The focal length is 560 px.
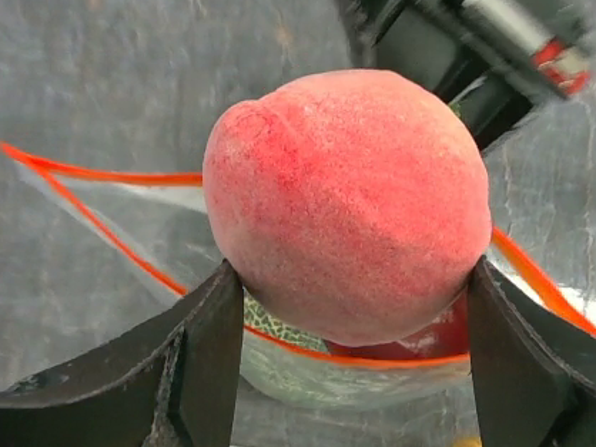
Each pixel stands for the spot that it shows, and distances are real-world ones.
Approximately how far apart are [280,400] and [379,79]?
0.34 metres

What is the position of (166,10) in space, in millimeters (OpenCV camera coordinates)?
(-114, -186, 497)

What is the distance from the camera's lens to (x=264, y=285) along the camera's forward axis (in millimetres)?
138

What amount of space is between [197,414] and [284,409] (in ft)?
1.13

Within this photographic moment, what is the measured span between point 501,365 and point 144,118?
42.7cm

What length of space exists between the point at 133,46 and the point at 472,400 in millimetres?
404

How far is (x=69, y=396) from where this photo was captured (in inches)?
2.74

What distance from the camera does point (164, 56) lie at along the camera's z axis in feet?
1.60

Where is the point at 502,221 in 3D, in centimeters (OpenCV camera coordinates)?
(16.7, -0.2, 44.2)

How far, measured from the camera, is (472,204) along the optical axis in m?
0.13

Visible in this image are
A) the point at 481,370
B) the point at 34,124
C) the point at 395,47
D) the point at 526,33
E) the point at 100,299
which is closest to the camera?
the point at 481,370

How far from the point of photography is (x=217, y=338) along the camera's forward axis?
115mm

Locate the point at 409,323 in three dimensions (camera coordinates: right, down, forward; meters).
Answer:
(0.028, 0.025, 0.136)

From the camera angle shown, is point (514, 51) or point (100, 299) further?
point (100, 299)

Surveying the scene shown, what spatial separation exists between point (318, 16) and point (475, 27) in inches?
13.82

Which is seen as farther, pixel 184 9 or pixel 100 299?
pixel 184 9

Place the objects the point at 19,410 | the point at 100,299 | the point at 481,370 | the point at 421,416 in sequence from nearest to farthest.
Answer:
1. the point at 19,410
2. the point at 481,370
3. the point at 421,416
4. the point at 100,299

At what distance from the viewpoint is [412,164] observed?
123 millimetres

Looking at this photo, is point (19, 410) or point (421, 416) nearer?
point (19, 410)

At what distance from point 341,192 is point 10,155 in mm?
434

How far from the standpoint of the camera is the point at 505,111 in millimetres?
188

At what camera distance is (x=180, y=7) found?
49.7 cm

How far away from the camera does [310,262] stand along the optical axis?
0.13 meters
